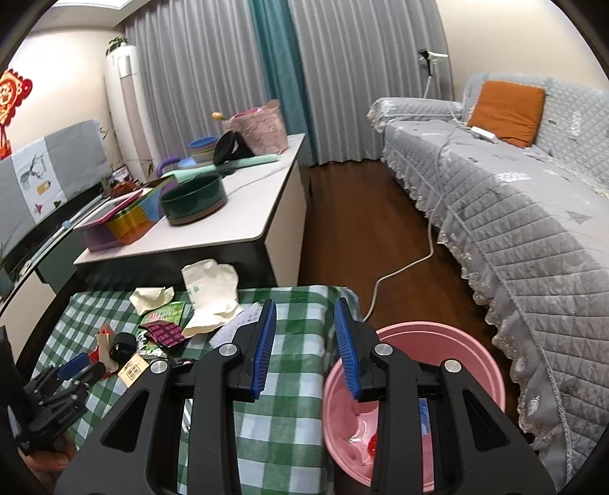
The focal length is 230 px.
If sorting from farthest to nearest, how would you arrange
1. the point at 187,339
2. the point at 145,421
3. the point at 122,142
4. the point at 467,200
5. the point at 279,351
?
the point at 122,142, the point at 467,200, the point at 187,339, the point at 279,351, the point at 145,421

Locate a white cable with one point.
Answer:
[404,268]

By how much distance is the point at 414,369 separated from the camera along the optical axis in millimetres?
62

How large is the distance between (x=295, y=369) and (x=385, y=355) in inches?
8.45

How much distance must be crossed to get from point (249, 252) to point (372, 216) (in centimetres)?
95.0

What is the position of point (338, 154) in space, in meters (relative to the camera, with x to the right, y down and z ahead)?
(0.315, -0.875, 2.014)

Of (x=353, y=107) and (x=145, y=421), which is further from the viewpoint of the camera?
(x=353, y=107)

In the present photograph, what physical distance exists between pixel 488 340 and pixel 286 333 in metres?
0.601

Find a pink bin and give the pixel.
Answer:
(457, 343)

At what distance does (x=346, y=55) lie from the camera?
144.5cm

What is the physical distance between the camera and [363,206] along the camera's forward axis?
1263 mm

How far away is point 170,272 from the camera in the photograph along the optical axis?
0.377 meters

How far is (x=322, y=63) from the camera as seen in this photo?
1.511m

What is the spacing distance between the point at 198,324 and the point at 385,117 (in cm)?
154.6

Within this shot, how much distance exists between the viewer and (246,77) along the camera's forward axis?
1.588m

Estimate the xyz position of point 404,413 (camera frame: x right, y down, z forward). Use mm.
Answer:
(26, 42, 45)

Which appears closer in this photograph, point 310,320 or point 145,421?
point 145,421

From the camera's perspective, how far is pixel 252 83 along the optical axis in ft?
5.339

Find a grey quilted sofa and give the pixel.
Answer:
[514,213]

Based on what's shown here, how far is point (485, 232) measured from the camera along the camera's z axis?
477 mm
